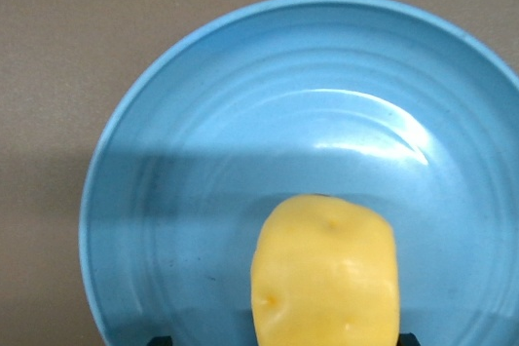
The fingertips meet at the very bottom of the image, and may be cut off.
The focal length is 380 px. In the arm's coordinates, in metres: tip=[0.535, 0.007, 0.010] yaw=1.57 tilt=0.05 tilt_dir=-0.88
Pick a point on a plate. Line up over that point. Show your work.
Plate: at (362, 99)
Spot straight below the gripper: (285, 345)
Error right in the picture ~ 0.034 m
Error up in the picture ~ 0.104 m
Picture right, in the arm's axes = (cos(yaw), sin(yaw)) = (cos(1.57), sin(1.57)) = (0.001, 1.000)
Picture up, in the arm's axes = (-sin(yaw), cos(yaw)) = (-1.000, 0.001)
Move = error right * picture right + error up * picture up = 0.034 * (0.001, 1.000) + 0.104 * (-1.000, 0.001) = (-0.104, 0.034) m
Goal = tip + move = (0.535, 0.007) + (-0.104, 0.034) = (0.431, 0.041) m
Length of the move = sqrt((-0.104)**2 + 0.034**2) = 0.109 m
Lined up already (within 0.02 m)? 0.109 >= 0.02, so no
